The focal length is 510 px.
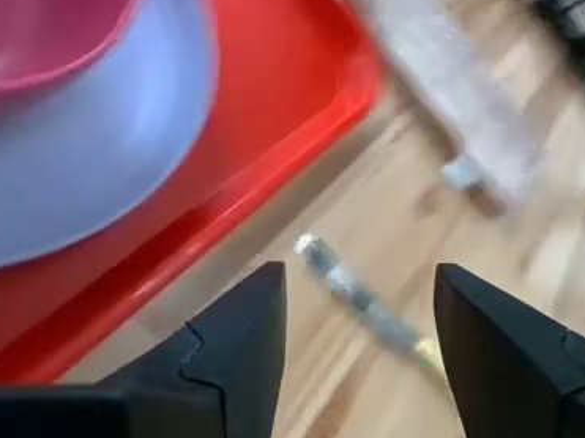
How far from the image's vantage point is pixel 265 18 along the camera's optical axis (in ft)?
1.19

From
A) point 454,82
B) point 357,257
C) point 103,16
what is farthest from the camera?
point 454,82

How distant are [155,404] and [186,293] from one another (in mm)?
229

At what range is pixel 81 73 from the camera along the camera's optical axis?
0.617ft

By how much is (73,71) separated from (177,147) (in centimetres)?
7.4

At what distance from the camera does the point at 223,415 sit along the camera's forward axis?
0.07 meters

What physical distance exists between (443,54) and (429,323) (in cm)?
25.7

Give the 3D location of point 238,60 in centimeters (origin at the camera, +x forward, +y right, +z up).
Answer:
(33.6, -3.5, 10.5)

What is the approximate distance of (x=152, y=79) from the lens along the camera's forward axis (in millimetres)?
278

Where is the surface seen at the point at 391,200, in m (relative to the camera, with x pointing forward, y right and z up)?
(0.376, 0.074, 0.014)

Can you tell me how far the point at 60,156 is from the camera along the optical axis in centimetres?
24.7

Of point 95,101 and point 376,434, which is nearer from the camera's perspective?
point 95,101

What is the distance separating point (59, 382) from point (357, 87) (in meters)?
0.27

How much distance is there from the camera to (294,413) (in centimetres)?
28.1

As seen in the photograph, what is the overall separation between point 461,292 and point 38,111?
23.0 centimetres

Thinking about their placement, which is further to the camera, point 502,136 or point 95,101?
point 502,136

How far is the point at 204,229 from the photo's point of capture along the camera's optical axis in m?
0.27

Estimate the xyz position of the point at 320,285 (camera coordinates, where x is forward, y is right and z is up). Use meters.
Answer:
(0.317, 0.018, -0.041)

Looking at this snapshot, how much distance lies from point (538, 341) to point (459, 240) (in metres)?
0.35

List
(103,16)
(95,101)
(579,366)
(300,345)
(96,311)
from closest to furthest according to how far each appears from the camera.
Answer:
(579,366)
(103,16)
(96,311)
(95,101)
(300,345)

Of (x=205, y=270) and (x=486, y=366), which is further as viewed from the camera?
(x=205, y=270)

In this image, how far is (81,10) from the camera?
0.729 feet

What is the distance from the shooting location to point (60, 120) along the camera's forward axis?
0.25m
